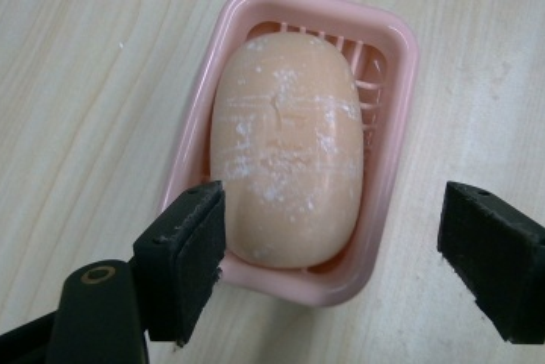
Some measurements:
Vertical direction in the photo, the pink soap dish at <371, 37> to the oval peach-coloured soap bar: down.
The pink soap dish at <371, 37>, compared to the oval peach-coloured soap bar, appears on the right side in the image.
